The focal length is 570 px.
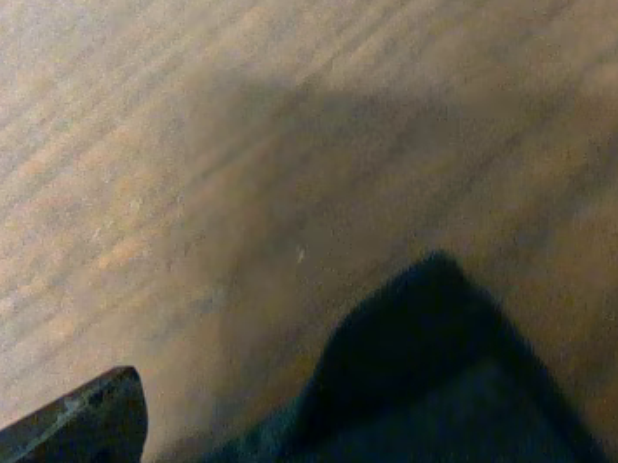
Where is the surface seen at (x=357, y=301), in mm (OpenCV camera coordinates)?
(10, 14, 115)

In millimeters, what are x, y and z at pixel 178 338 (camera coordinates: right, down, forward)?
(-27, 23, 130)

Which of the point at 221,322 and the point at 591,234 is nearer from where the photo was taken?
the point at 591,234

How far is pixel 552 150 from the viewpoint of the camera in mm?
103

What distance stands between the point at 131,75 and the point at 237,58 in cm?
2.9

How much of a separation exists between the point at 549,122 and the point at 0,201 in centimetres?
13.3

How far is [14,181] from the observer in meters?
0.153

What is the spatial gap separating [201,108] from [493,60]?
0.067 m

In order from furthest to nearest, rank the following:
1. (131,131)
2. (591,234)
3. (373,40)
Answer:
(131,131)
(373,40)
(591,234)

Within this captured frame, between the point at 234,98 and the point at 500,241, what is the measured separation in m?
0.068

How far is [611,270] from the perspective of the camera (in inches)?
3.81

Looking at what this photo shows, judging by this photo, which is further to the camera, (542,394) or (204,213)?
(204,213)

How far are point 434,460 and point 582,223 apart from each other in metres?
0.053

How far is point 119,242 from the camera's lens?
0.456 feet

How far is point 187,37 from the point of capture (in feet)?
0.457

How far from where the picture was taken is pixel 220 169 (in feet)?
0.431

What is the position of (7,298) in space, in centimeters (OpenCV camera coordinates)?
(-7.1, 1.6, 14.9)

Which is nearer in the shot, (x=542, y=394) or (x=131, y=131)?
(x=542, y=394)

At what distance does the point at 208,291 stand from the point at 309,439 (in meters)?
0.038

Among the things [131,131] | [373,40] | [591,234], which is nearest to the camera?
[591,234]

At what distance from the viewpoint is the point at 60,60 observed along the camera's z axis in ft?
0.503

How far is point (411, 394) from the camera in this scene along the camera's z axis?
109mm

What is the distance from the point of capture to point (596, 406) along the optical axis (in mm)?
95
